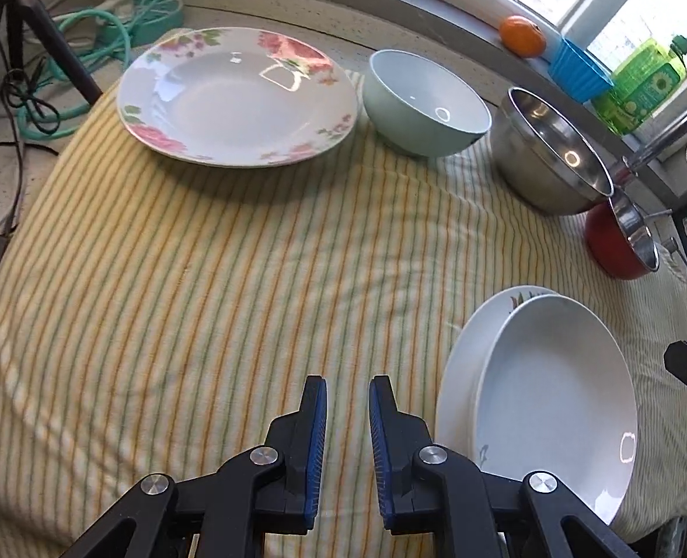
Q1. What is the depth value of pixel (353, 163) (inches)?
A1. I'd say 10.1 inches.

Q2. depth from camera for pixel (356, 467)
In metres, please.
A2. About 0.176 metres from the camera.

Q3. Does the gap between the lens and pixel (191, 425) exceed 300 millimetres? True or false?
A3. false

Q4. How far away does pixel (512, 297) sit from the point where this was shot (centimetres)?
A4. 22.3 centimetres, roughly.

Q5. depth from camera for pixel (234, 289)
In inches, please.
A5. Approximately 7.7 inches.

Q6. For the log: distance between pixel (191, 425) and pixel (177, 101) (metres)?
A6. About 0.228 metres.

